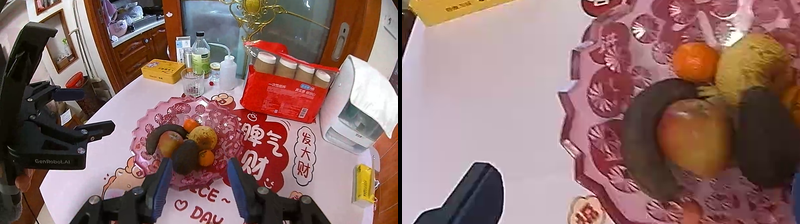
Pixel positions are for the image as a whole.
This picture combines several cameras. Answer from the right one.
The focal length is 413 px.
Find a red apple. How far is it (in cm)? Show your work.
Pixel: (694, 141)
Opposite edges: (694, 98), (694, 176)
Span in the image = 176 - 98 = 78 px
Actual span ≈ 6.3 cm
Depth = focal length × actual span / span in the image = 413 × 6.3 / 78 = 33.4 cm
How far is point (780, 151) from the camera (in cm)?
29.7
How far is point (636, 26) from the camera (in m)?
0.410
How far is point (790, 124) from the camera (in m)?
0.306
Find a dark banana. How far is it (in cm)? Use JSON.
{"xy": [639, 141], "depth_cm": 33.2}
